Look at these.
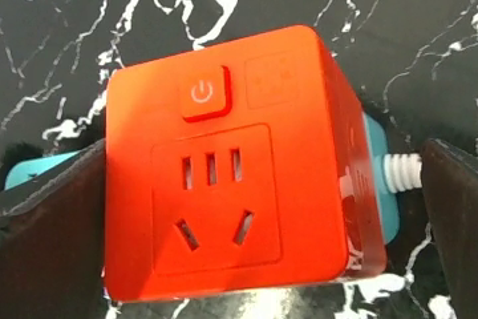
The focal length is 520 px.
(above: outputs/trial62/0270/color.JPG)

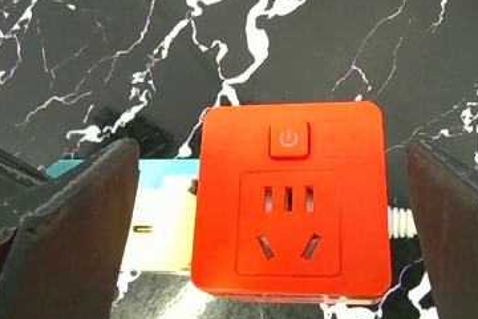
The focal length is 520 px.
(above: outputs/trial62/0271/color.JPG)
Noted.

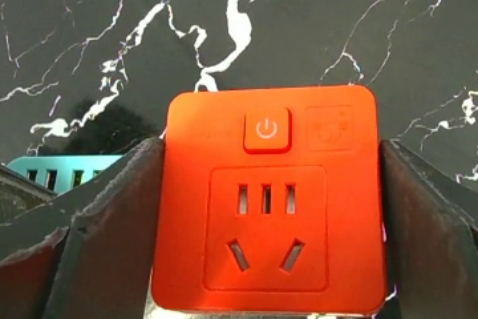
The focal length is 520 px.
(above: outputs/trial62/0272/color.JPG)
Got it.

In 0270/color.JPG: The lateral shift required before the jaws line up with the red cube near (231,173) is 7 millimetres to the left.
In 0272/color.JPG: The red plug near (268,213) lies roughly 21 millimetres from the fingertips.
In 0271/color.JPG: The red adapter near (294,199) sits 15 millimetres from the gripper's fingertips.
